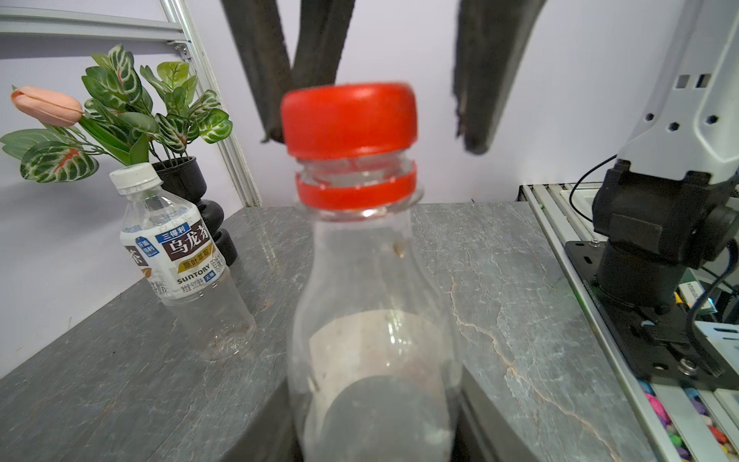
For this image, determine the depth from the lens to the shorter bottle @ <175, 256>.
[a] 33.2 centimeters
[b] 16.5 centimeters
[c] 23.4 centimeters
c
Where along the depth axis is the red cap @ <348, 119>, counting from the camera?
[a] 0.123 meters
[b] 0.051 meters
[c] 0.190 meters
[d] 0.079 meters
b
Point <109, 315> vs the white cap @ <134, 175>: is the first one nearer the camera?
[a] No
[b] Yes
a
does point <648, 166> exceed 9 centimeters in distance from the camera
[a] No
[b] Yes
b
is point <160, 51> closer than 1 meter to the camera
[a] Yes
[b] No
a
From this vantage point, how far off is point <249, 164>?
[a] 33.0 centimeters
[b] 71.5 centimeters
b
